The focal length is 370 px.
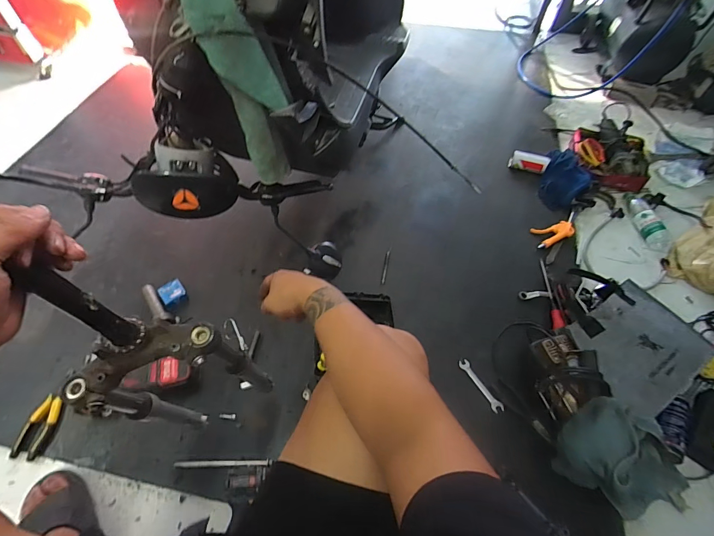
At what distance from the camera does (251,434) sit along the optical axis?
874mm

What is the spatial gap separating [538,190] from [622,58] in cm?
73.9

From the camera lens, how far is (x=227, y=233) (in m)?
1.157

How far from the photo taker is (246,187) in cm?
93.9

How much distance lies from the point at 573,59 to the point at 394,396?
6.765 feet

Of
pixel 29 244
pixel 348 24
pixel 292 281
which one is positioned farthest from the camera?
pixel 348 24

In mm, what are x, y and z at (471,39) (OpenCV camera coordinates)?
(592, -1185, 1928)

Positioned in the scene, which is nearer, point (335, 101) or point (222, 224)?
point (335, 101)

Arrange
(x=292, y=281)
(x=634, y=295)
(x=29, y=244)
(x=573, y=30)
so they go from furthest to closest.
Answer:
(x=573, y=30), (x=634, y=295), (x=292, y=281), (x=29, y=244)

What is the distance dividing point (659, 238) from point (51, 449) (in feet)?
5.666

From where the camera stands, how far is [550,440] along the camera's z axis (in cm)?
86.7

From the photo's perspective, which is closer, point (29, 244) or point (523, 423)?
point (29, 244)

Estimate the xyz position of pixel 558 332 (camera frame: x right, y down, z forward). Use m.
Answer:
(0.505, 0.162, 0.931)

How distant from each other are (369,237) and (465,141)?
586mm

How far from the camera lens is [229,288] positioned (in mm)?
1084

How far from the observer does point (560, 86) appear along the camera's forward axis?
64.67 inches

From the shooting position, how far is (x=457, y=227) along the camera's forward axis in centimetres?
122.3

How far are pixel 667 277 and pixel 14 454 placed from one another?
67.59 inches

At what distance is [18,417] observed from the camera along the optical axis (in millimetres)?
889

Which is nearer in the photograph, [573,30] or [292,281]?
[292,281]

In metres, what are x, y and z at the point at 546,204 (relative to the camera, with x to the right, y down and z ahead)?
(0.646, -0.216, 1.269)

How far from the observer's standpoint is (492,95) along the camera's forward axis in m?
1.673

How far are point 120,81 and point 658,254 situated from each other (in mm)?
2180
